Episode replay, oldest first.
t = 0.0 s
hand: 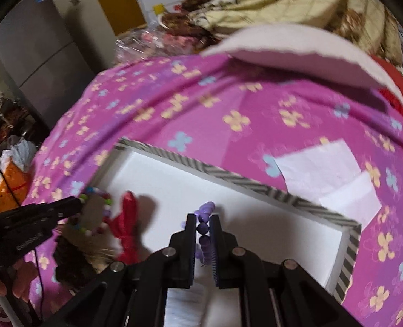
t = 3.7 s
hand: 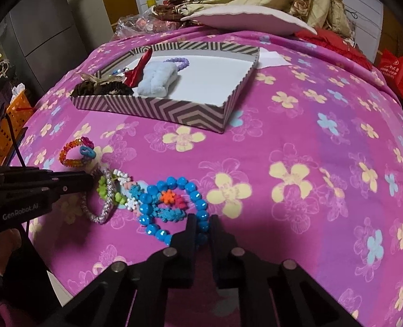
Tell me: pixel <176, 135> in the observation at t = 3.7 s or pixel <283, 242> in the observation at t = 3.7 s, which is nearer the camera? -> Pixel <283, 242> in the observation at t = 3.7 s.
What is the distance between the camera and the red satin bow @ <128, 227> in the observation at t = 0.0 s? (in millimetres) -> 167 mm.
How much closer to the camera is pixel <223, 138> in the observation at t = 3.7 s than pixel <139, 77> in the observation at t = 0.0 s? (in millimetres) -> 289 mm.
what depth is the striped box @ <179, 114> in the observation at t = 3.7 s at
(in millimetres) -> 179 mm.
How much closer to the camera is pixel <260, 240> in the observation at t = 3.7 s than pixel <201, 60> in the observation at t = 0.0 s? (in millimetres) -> 283 mm.
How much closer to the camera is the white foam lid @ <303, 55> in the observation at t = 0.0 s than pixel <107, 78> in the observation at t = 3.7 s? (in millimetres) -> 71 mm.
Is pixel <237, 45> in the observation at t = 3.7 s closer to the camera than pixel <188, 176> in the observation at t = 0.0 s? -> No.
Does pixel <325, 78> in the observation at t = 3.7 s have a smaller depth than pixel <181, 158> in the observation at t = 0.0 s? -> No.
